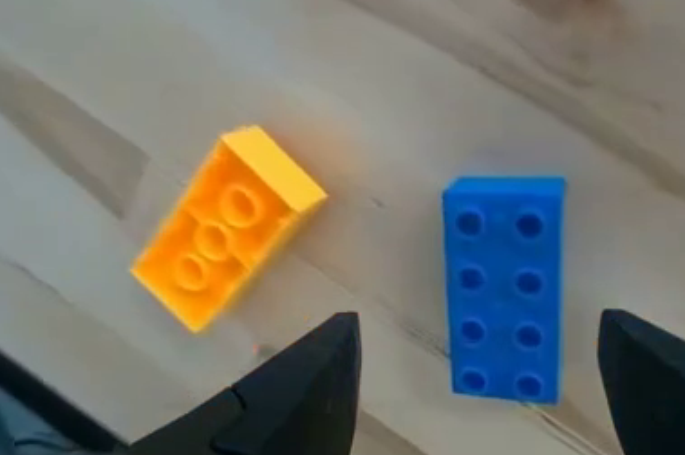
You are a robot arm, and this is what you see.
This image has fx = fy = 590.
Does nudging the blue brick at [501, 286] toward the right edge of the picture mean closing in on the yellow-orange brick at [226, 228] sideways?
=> no
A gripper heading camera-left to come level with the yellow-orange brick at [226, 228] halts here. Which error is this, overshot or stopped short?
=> stopped short
